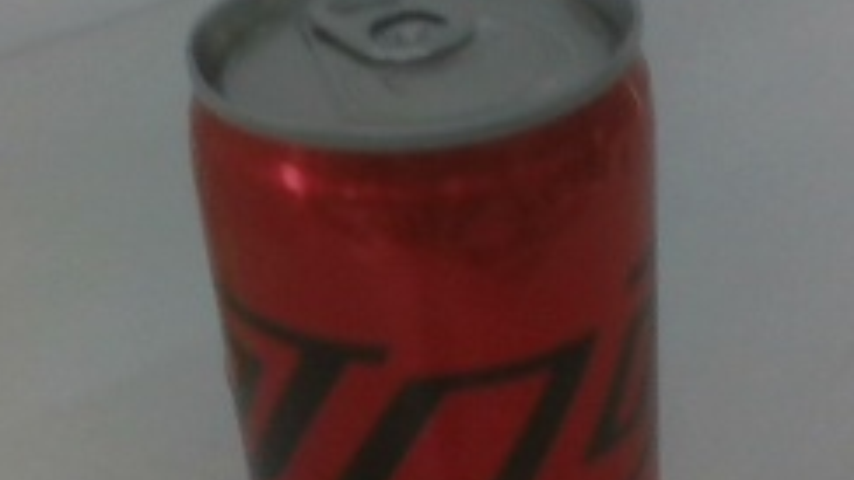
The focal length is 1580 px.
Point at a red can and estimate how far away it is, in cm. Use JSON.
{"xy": [418, 117], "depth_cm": 17.3}
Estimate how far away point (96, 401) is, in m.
0.385
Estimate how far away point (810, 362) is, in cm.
36.7
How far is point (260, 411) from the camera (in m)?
0.197
